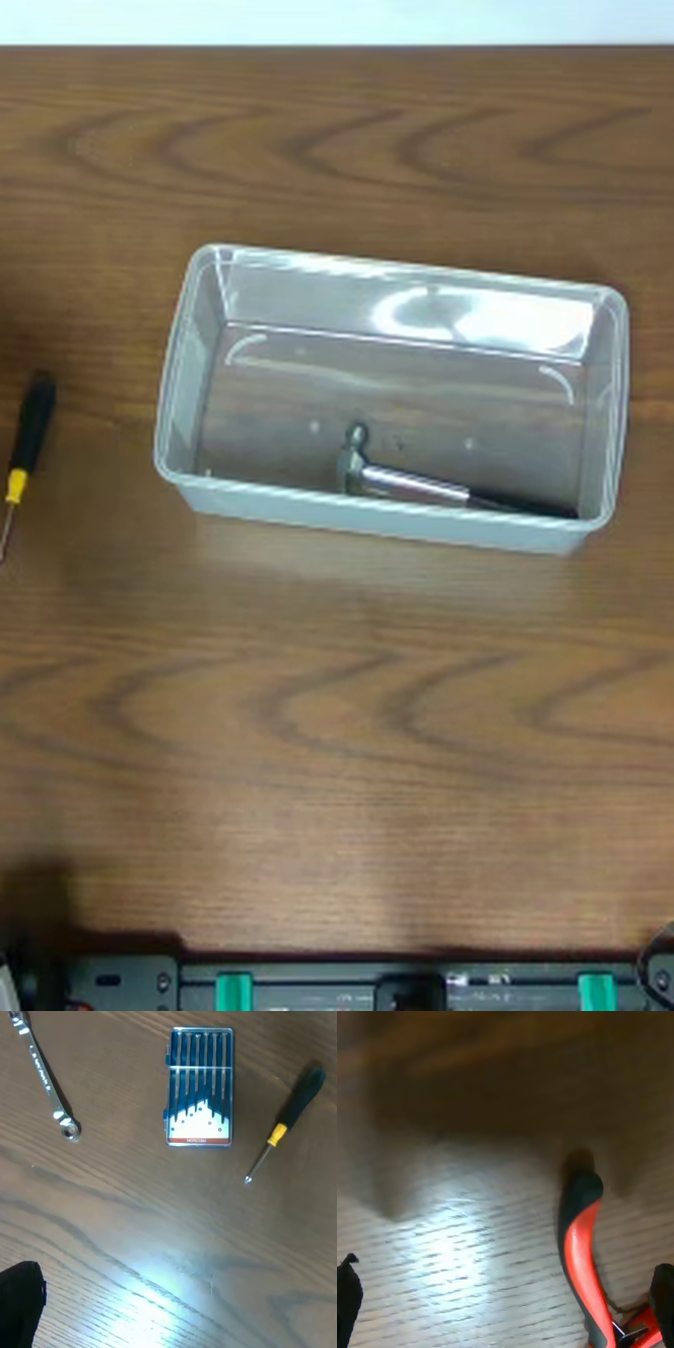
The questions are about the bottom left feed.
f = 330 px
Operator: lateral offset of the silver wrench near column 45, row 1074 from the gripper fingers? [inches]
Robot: Should be 7.1 in left.
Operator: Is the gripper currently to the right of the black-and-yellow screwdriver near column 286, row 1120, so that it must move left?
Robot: No
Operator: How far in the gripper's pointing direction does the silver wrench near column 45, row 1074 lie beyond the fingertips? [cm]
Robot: The silver wrench near column 45, row 1074 is 30.5 cm ahead.
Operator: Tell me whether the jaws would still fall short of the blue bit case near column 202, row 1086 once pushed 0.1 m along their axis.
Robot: Yes
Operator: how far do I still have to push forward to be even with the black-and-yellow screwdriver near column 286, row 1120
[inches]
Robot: Around 10.8 in forward.
